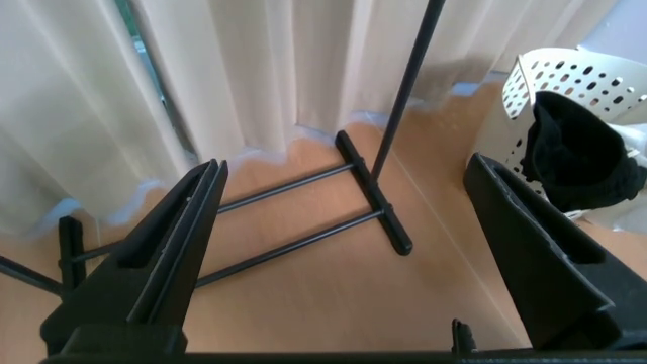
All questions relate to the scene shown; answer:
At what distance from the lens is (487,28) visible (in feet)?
3.152

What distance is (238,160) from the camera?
976 mm

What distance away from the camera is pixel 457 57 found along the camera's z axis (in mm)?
977

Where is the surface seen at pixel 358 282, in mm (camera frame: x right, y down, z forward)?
(95, 244, 813)

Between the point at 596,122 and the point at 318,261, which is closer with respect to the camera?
the point at 596,122

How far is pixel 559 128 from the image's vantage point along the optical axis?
63.9cm

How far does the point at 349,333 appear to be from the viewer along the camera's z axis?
2.468 ft

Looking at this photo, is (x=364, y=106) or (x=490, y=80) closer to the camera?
(x=364, y=106)

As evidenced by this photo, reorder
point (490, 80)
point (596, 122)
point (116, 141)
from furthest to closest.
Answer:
point (490, 80), point (116, 141), point (596, 122)

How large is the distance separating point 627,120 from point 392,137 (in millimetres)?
631

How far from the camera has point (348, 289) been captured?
2.634ft

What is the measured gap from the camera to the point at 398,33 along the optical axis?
2.717ft

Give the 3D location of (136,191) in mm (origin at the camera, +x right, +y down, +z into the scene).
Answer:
(-491, 23, 887)

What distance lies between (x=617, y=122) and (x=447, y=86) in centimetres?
45.1

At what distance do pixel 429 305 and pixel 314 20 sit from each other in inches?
27.96

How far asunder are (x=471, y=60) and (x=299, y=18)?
0.630 metres

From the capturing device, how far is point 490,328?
0.773 metres

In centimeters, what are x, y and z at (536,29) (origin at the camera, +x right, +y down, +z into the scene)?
(70.5, -50.0, 106.5)

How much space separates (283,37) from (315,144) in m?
0.390

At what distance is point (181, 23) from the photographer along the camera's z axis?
0.561m

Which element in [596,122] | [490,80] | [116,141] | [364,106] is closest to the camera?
[596,122]

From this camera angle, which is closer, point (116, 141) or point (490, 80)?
point (116, 141)

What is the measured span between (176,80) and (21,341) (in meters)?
0.655
